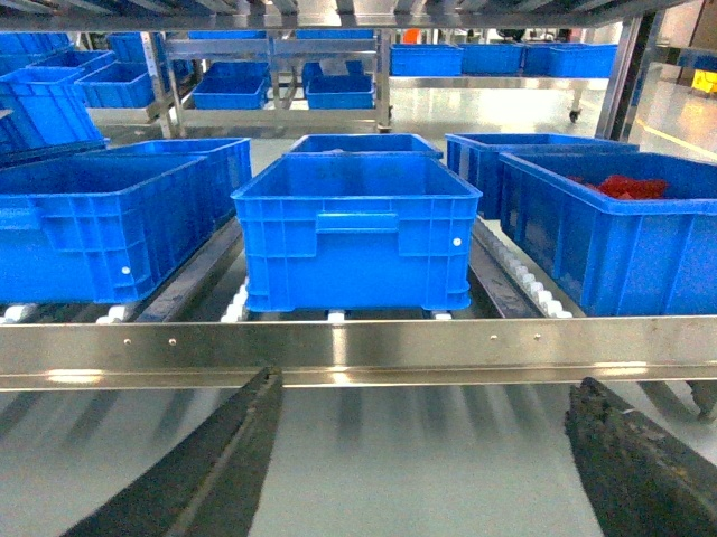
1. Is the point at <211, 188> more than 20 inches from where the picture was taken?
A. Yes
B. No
A
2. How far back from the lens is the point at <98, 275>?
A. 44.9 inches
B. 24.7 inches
B
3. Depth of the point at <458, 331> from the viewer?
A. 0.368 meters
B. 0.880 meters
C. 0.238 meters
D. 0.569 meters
D
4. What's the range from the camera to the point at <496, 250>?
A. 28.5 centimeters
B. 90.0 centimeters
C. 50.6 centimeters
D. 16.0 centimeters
B
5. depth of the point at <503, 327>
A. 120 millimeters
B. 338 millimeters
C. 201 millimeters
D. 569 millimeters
D
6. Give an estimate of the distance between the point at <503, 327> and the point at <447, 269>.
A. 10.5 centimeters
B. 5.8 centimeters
A
